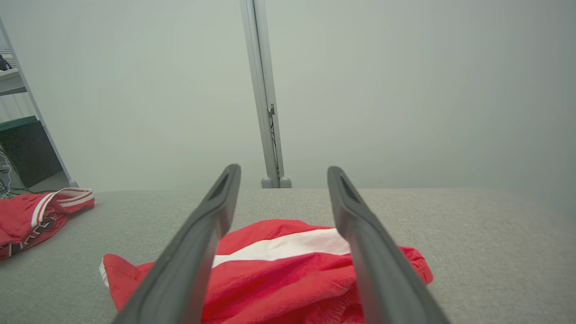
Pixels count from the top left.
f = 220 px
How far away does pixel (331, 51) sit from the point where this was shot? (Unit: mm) 601
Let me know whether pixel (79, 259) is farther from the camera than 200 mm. Yep.
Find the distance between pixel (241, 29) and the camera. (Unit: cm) 62.4
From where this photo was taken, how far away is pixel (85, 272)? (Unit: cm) 29.2
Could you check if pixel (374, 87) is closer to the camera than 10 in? Nope.
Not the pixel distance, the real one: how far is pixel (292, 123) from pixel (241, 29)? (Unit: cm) 30.6
